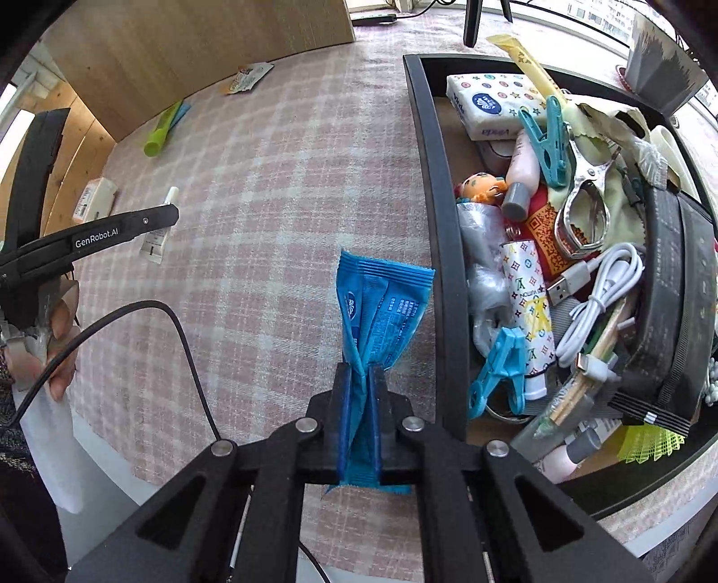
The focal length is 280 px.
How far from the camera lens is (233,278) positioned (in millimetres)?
217

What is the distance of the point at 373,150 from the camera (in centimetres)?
21.0

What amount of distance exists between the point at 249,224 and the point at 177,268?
98mm

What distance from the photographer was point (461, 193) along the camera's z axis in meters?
0.150

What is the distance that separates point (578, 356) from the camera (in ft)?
0.335

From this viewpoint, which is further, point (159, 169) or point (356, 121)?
point (159, 169)

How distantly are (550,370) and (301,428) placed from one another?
12.6 centimetres

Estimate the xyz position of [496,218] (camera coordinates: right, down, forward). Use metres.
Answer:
(0.076, -0.044, 0.136)

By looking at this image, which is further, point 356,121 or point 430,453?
point 356,121

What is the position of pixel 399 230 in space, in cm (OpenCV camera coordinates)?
(2.8, -4.9, 19.3)

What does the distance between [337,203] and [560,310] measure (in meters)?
0.174

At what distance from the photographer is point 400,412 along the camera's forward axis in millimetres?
87

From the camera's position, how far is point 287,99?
247 millimetres

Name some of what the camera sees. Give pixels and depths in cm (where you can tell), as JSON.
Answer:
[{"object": "black tray", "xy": [436, 202]}, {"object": "blue foil packet", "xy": [381, 309], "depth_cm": 11.6}, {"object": "tissue pack", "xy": [488, 106], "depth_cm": 13.6}]

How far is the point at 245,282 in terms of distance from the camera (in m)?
0.214

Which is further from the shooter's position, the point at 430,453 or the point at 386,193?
the point at 386,193

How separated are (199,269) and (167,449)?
0.652ft

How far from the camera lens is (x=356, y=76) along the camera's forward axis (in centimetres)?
23.4
